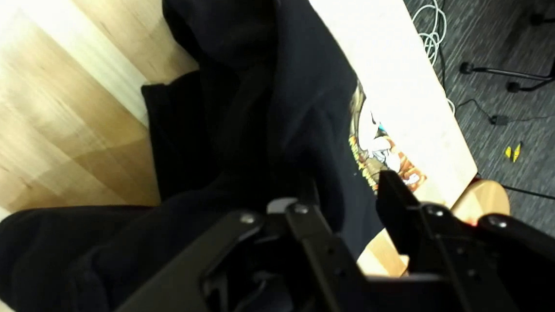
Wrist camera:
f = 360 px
Q1. Tell me if point (93, 182) is beyond 550 millimetres from the camera. (Y/N)
A1. N

Q2. How far from point (477, 193) is point (517, 40)? Use a full sentence.
A2. Point (517, 40) and point (477, 193) sit about 2249 millimetres from each other.

Q3. Which of point (155, 300) and point (23, 28) is at the front, depth-wise? Use a full sentence.
A3. In the depth comparison of point (155, 300) and point (23, 28), the closer one is point (155, 300).

Q4. hey which is further back, point (477, 193) or point (33, 34)
Use a full sentence.
A4. Of the two, point (477, 193) and point (33, 34), the farther is point (477, 193).

Q5. From this vantage point, how far off is point (139, 130)? Use a full sentence.
A5. The image puts point (139, 130) at a depth of 283 millimetres.

